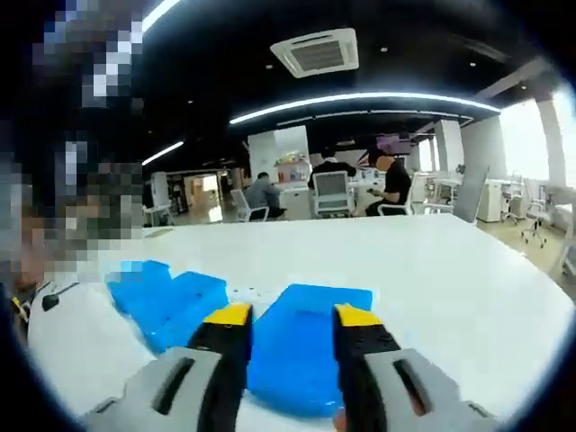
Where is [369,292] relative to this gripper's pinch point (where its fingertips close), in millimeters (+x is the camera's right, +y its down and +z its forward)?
(101, 53, 115)

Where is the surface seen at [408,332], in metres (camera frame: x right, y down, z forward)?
(0.167, 0.165, 0.198)

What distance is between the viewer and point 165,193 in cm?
427.3

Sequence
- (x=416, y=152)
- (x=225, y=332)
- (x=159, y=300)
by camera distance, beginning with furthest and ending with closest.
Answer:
(x=416, y=152) → (x=159, y=300) → (x=225, y=332)

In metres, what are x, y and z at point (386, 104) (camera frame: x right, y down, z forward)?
(2.145, -2.538, 3.352)

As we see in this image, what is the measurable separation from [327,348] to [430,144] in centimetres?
555.4

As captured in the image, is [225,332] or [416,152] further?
[416,152]

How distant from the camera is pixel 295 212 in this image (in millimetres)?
3217

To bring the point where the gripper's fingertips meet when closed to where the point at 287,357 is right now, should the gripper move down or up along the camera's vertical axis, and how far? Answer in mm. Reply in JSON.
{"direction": "down", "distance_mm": 126}

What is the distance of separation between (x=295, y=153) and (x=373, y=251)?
12.023 feet

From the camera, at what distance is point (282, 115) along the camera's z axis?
13.105ft

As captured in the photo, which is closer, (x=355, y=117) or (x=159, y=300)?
(x=159, y=300)

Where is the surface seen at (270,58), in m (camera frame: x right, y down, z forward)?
(-0.258, -1.991, 1.750)

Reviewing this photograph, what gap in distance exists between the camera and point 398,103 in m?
3.145

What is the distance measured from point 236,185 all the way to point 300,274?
4.309m

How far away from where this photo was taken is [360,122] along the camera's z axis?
4481 mm

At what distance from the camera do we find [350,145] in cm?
474.9

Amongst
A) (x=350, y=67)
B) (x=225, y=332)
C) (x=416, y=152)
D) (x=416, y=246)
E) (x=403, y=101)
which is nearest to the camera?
(x=225, y=332)

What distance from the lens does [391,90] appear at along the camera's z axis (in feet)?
8.331

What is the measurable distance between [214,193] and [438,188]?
5058 mm

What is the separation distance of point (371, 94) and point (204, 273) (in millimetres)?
3625

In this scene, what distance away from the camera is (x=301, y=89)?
2683 mm

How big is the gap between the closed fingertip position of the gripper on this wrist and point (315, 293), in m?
0.160

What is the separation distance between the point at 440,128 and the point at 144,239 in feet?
19.104

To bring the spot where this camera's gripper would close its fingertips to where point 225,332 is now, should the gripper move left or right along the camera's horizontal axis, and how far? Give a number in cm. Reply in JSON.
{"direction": "left", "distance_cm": 4.3}

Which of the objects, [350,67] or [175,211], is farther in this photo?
[175,211]

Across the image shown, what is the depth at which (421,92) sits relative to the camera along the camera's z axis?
237.1cm
